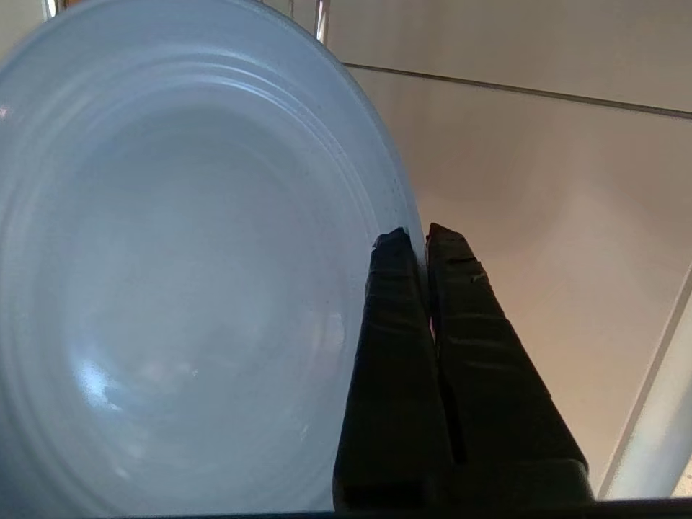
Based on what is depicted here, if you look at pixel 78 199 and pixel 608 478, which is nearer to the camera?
pixel 78 199

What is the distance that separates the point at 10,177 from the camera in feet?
0.602

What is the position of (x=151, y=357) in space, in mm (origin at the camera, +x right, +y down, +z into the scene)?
(-73, 37, 184)

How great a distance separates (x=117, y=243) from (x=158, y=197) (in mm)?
25

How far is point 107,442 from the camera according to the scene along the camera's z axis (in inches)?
7.25

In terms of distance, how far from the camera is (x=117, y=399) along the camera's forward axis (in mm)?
186

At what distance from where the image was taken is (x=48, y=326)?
0.194 m

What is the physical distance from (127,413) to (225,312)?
0.056 meters

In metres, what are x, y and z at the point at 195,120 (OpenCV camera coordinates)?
(-0.054, -0.050, 0.176)

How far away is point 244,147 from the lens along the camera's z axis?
0.564ft

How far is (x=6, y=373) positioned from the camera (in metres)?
0.192

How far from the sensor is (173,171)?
181 mm

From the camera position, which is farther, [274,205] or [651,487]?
[651,487]

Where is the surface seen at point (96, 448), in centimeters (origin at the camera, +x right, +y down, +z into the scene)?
(-9.5, 7.2, 18.4)

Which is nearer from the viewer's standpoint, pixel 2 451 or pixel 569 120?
pixel 2 451

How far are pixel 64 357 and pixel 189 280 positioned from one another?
0.062 m

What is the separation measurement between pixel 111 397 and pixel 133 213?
0.234 ft

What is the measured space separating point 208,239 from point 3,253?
0.082 metres

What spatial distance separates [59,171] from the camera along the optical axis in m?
0.186

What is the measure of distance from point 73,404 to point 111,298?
0.044 m

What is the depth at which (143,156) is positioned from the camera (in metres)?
0.183
